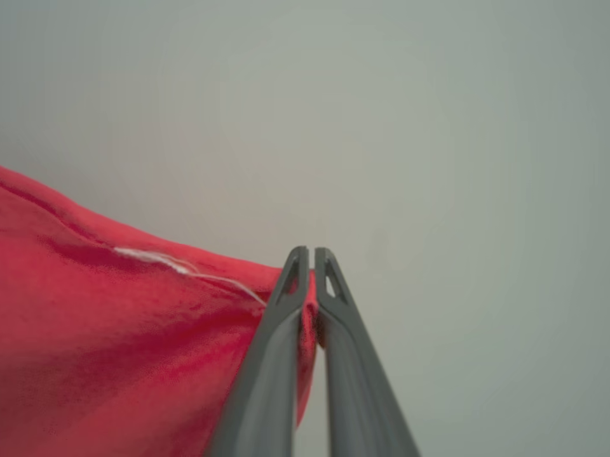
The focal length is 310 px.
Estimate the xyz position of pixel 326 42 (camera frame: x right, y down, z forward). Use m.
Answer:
(0.023, -0.200, 0.331)

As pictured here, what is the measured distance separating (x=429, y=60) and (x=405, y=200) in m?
0.154

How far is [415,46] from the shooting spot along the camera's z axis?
334 millimetres

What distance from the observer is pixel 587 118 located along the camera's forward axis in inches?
13.76

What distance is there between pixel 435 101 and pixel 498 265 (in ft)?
0.656

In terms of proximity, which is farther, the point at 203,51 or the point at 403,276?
the point at 403,276

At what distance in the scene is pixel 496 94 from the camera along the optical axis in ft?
1.128

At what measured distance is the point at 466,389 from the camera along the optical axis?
397 millimetres

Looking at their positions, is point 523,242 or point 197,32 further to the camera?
point 523,242

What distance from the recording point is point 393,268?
0.377m

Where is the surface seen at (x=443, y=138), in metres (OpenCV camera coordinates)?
(0.153, -0.101, 0.347)

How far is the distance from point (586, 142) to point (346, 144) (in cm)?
27.7

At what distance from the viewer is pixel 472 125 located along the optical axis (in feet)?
1.143

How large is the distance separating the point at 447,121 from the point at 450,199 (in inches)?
3.43

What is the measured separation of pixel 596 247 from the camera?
0.353 metres

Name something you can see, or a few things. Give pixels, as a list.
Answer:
- thin white thread (181, 266)
- garment (54, 317)

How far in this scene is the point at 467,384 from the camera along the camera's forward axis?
397mm
